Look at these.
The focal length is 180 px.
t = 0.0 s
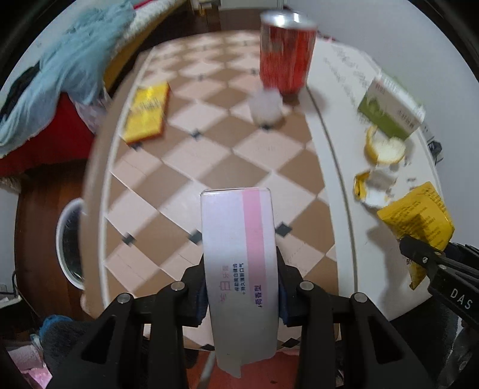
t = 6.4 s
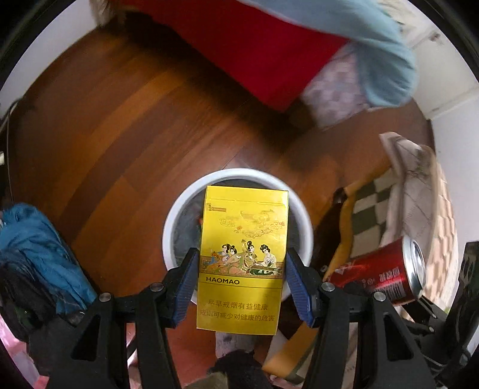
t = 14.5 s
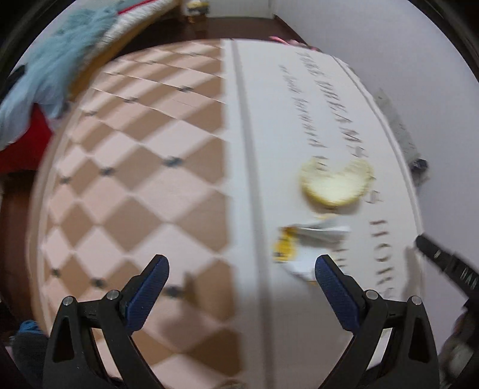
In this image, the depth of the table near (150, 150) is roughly 17.4 cm.
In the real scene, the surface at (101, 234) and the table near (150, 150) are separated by 10.3 cm, point to point.
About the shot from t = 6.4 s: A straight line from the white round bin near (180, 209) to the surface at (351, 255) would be 38.5 cm long.
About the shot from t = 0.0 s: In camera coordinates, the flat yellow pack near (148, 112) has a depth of 20.5 cm.
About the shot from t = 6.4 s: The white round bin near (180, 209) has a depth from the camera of 26.8 cm.
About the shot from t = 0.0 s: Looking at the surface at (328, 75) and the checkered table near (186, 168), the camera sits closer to the checkered table near (186, 168).
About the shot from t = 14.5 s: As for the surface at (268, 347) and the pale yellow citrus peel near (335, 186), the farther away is the pale yellow citrus peel near (335, 186).
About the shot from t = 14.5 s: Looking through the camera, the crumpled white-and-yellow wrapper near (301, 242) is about 14.9 cm away.
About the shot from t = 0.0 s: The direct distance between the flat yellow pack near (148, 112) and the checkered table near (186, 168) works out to 10.8 cm.
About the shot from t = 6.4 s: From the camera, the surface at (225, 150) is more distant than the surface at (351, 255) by 21.9 cm.
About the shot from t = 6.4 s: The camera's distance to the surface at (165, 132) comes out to 54.8 cm.
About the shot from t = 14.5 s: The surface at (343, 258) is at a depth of 15.0 cm.
